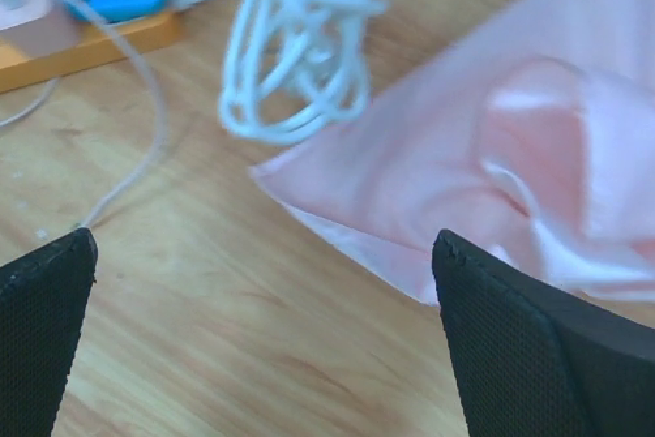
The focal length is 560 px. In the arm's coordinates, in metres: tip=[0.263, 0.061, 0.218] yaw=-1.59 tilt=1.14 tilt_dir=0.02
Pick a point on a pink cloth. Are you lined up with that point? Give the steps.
Pink cloth: at (613, 137)
Going straight down, the gripper lands at: (306, 289)
Error right in the image ≈ 0.155 m
Error up in the image ≈ 0.066 m
Image right, in the arm's axes = (cos(yaw), sin(yaw)) = (cos(-1.59), sin(-1.59)) = (-0.019, -1.000)
Image up, in the arm's axes = (-sin(yaw), cos(yaw)) = (1.000, -0.019)
Move = error right × image right + error up × image up = 0.155 × (-0.019, -1.000) + 0.066 × (1.000, -0.019) = (0.063, -0.156) m
Goal = tip + move = (0.263, 0.061) + (0.063, -0.156) = (0.326, -0.095) m
Length of the move = √(0.063² + (-0.156)²) = 0.168 m
Lined up (within 0.02 m)? 0.168 ≥ 0.02, so no
